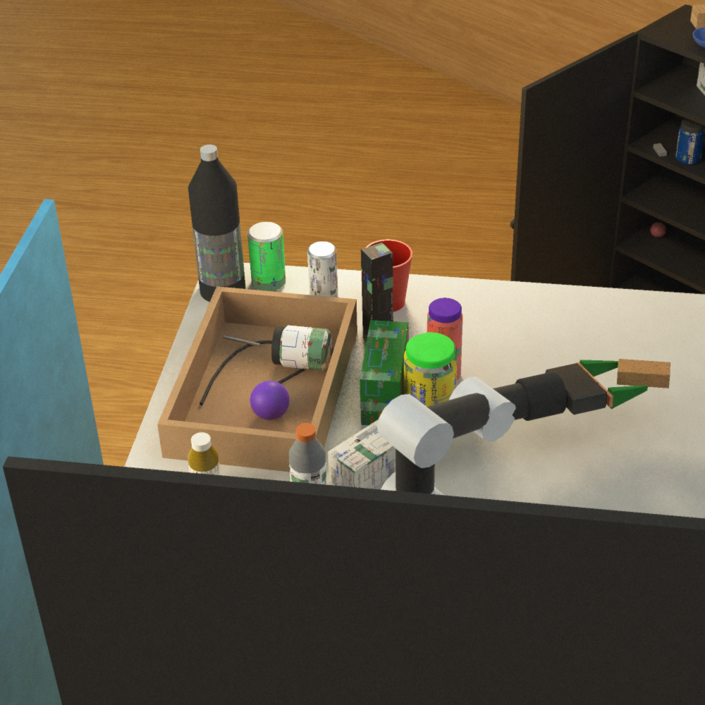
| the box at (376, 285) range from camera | 2.44 meters. |
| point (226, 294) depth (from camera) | 2.55 meters. |
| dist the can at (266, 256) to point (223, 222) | 0.12 meters. |
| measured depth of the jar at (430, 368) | 2.27 meters. |
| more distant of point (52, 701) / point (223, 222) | Point (52, 701). |
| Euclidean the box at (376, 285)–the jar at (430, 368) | 0.24 meters. |
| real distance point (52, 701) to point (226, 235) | 1.11 meters. |
